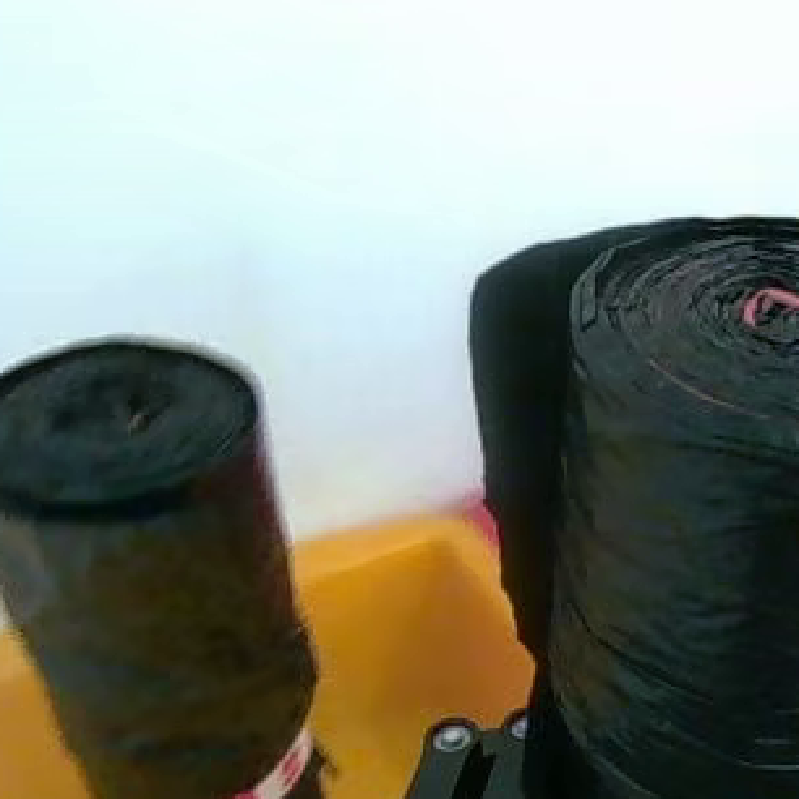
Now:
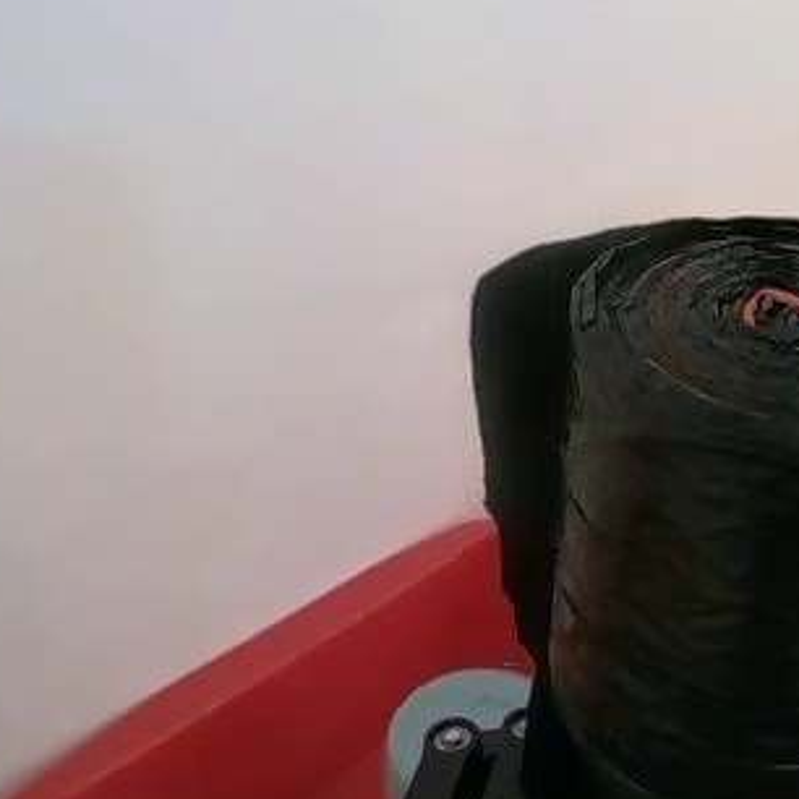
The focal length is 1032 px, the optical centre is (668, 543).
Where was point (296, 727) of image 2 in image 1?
hidden
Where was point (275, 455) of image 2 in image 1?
hidden
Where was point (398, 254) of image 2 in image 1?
out of view
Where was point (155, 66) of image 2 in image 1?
out of view
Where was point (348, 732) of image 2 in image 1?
hidden
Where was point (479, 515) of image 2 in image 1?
out of view
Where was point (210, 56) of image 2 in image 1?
out of view
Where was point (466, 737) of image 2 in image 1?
on the gripper
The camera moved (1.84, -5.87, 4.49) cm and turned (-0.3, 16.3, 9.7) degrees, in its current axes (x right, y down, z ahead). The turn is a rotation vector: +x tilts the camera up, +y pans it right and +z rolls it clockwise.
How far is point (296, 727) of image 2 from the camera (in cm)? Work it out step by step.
In image 1: hidden, so can't triangulate
Estimated depth ≈ 30.5 cm
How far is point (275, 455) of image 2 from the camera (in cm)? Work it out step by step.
In image 1: hidden, so can't triangulate
Estimated depth ≈ 26.9 cm
